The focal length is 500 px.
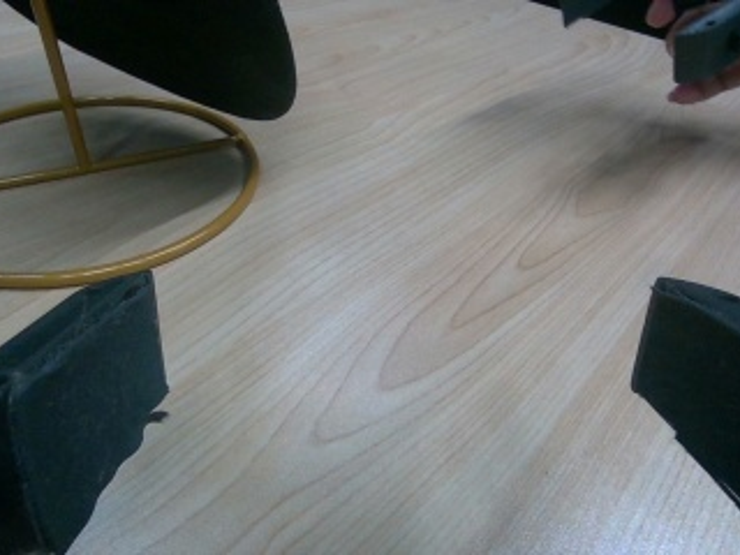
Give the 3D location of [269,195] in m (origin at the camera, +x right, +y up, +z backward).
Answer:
(-0.047, 0.039, -0.235)

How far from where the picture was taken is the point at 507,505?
0.446ft

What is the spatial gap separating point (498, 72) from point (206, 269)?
11.85 inches

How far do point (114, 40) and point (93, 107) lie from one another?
0.105 m

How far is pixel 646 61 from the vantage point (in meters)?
0.452

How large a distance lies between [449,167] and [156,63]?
0.150 metres

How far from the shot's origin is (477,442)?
0.149 meters

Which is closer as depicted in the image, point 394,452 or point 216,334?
point 394,452

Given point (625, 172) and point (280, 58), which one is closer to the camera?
point (280, 58)

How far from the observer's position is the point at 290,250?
0.206 metres

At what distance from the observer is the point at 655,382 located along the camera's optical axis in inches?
3.39

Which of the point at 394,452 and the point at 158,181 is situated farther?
the point at 158,181

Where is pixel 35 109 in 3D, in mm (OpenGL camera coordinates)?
(-184, 92, -268)

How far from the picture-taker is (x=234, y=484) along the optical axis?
13.2 centimetres

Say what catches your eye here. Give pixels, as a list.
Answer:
- ring [58,193]

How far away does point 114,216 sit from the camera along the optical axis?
0.209 metres

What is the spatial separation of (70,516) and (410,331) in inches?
5.07

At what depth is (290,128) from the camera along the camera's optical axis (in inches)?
11.31
